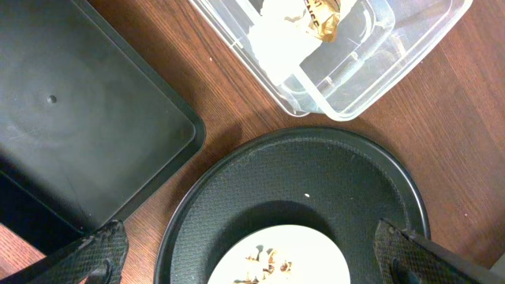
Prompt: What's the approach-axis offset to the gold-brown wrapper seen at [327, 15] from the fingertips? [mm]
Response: 225mm

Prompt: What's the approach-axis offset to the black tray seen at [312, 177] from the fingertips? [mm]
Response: 201mm

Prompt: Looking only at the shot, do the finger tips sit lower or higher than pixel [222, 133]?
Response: Lower

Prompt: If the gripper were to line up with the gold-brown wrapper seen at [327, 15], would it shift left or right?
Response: Right

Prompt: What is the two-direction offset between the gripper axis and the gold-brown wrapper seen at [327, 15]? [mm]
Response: Right by 77mm / up by 75mm

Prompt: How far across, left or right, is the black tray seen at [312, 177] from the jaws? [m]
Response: Right by 0.076m

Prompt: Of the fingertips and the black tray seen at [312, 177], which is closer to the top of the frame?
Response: The black tray seen at [312, 177]

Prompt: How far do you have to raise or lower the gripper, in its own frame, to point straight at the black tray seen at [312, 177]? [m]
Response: Down by 0.110m

